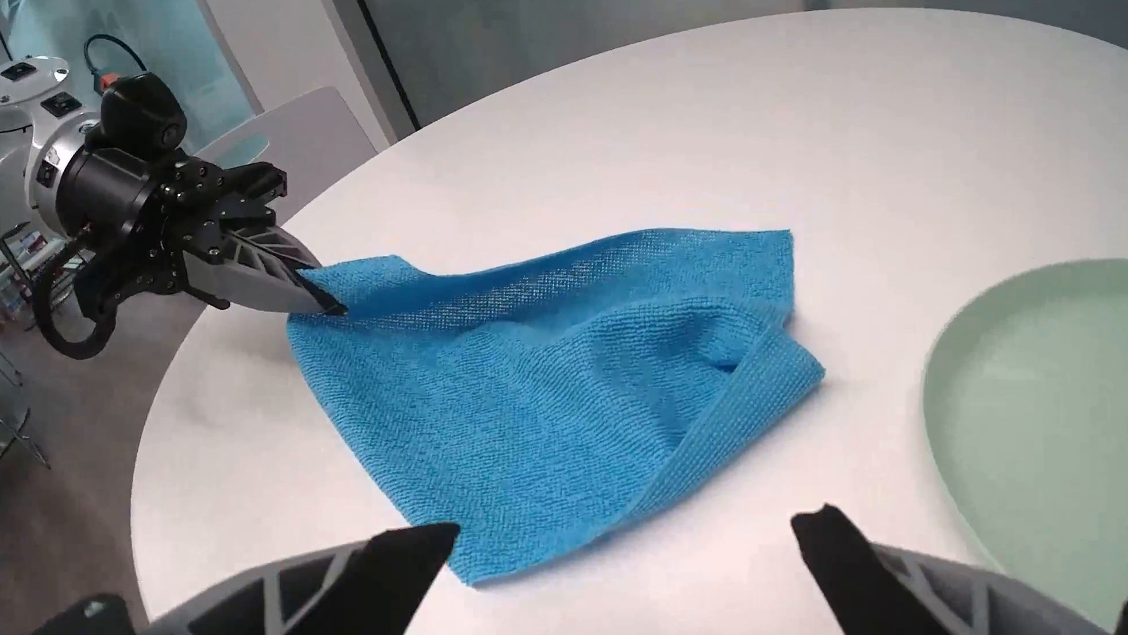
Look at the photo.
The cloth width?
20.7 cm
